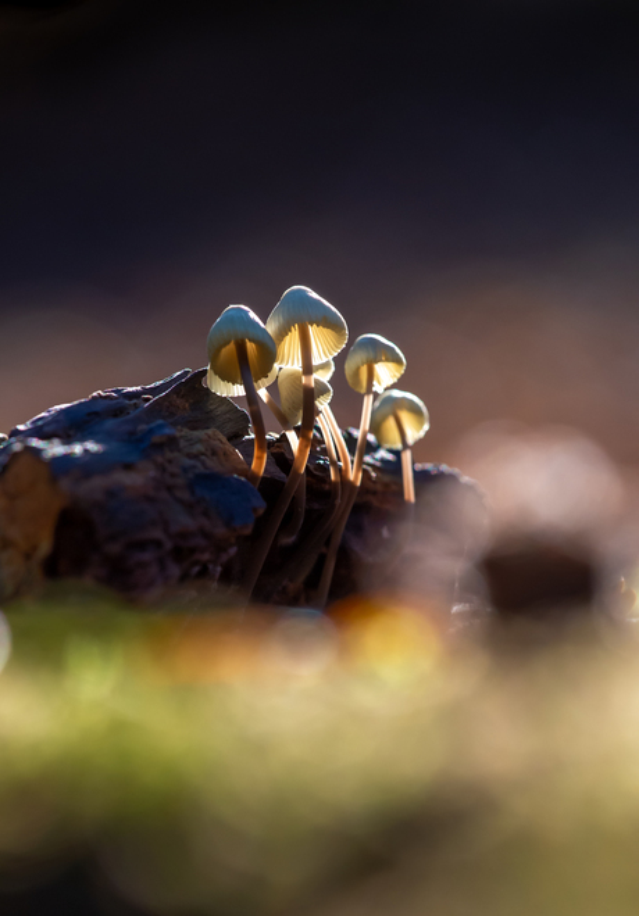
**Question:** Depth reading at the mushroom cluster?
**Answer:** 4.7 inches

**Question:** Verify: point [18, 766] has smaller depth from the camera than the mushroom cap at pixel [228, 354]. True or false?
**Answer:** true

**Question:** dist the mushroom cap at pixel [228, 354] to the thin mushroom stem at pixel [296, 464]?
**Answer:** 0.8 inches

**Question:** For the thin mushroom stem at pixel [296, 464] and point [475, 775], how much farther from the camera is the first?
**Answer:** 2.4 inches

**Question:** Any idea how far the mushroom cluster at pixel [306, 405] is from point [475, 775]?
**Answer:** 2.8 inches

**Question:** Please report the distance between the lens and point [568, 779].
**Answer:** 2.2 inches

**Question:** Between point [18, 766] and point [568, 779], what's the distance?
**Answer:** 1.7 inches

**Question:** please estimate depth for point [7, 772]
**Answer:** 2.2 inches

